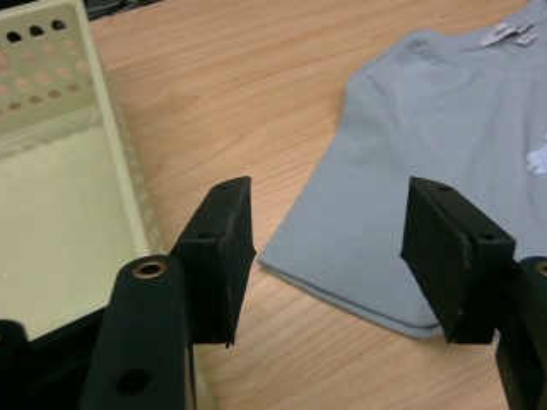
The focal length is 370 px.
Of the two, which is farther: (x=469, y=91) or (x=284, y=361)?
(x=469, y=91)

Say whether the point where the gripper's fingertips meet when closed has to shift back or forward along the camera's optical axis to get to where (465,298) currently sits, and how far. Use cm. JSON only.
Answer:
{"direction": "back", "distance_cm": 3.4}

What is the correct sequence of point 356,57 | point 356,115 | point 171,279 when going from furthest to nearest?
point 356,57 → point 356,115 → point 171,279

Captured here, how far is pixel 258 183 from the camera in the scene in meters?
0.259

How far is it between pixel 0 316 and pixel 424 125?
0.983 ft

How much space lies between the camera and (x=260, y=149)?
0.277 meters

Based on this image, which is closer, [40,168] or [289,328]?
[289,328]

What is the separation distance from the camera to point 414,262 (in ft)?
0.339

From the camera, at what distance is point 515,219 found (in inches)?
8.50

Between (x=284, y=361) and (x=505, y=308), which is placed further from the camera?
(x=284, y=361)

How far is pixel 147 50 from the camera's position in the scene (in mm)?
369

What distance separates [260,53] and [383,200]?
0.195 m

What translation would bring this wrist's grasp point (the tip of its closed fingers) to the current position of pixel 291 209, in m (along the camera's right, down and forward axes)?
(-0.006, 0.001, 0.132)

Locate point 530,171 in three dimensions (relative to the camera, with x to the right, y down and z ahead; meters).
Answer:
(0.171, -0.022, 0.234)

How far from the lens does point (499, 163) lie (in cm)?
24.1

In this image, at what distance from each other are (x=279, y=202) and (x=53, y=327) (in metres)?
0.148

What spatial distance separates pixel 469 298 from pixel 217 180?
0.209m

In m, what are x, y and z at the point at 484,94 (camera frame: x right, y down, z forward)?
(0.166, -0.087, 0.279)

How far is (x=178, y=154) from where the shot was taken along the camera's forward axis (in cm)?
28.4

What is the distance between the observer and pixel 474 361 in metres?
0.177

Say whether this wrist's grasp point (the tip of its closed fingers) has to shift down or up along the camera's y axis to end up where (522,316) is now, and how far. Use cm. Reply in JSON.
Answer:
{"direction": "down", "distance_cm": 1.9}

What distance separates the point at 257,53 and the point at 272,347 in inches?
10.42

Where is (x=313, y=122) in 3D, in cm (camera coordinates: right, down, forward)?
(3.2, -6.4, 28.7)

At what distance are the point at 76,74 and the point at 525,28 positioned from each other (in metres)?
0.387

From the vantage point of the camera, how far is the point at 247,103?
0.309 m

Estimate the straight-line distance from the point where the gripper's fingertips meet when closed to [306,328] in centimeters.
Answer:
10.8

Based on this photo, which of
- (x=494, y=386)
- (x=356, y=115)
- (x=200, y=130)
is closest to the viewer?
(x=494, y=386)
